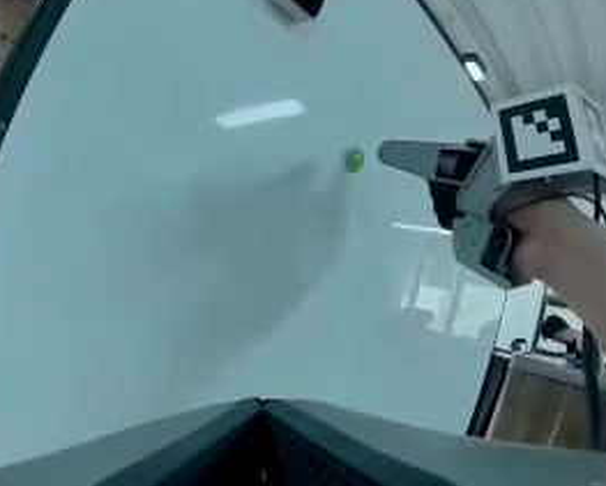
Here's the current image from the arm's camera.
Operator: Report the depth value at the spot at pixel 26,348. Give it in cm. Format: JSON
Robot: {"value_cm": 20.0}
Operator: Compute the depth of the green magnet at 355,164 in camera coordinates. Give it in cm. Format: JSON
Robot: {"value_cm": 41.6}
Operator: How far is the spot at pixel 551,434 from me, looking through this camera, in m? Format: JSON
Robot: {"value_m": 1.673}
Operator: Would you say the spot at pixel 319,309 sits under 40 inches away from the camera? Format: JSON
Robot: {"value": true}
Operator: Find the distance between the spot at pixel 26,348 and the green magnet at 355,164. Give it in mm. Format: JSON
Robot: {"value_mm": 379}
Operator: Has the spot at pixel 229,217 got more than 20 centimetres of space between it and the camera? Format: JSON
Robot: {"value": true}
